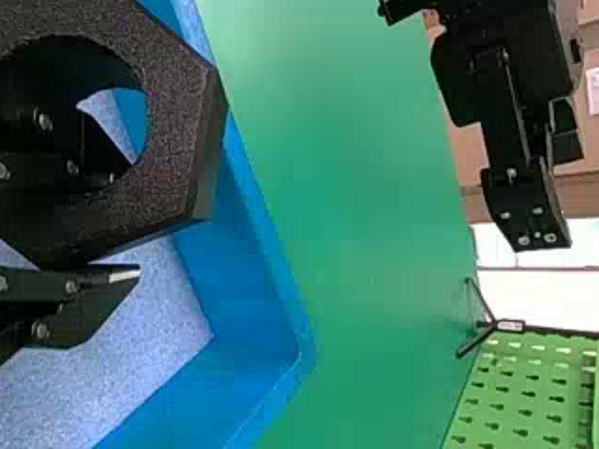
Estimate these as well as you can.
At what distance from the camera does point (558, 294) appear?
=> Roughly 1.227 metres.
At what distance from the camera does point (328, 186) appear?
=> Roughly 0.532 metres.
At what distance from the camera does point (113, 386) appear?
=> Roughly 0.291 metres.
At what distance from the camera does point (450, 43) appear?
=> Roughly 0.188 metres.
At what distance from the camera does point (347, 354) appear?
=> Roughly 0.538 metres.
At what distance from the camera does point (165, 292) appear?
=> Roughly 0.330 metres.
